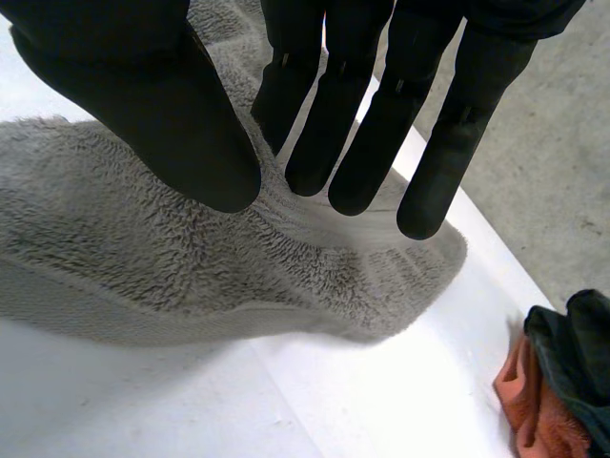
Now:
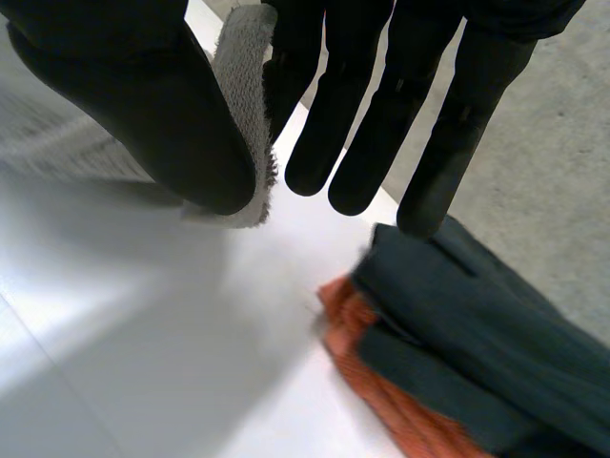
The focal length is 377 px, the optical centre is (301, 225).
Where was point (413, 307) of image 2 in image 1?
out of view
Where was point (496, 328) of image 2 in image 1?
out of view
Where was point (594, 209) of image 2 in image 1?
out of view
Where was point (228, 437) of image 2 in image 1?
out of view
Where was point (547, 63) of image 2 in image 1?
out of view
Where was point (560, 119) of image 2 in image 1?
out of view
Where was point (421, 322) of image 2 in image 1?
out of view
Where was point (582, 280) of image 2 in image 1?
out of view
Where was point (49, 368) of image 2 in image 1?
out of view
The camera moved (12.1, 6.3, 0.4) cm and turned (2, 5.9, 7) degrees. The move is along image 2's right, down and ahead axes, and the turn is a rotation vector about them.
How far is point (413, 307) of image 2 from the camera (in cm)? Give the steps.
In image 1: out of view, so can't triangulate
Estimated depth ~ 22.0 cm
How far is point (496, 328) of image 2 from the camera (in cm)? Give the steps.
In image 1: out of view, so can't triangulate
Estimated depth ~ 20.7 cm
